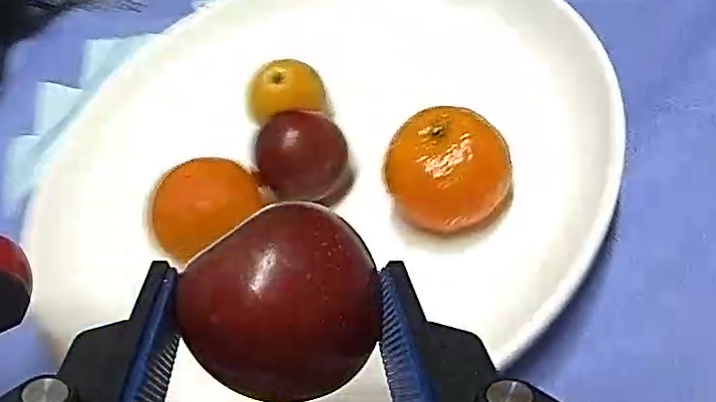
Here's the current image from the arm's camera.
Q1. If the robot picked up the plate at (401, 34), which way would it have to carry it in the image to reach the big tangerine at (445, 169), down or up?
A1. down

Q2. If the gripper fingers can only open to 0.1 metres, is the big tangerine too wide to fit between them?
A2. no

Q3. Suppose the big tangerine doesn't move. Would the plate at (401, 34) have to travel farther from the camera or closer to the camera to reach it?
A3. closer

